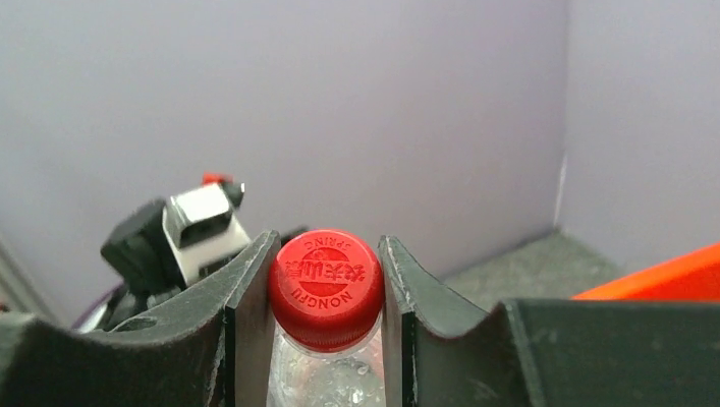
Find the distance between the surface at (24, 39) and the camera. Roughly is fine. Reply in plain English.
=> Around 0.53 m.
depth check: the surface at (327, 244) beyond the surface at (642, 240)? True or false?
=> False.
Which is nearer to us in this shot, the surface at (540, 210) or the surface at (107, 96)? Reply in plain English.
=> That would be the surface at (107, 96).
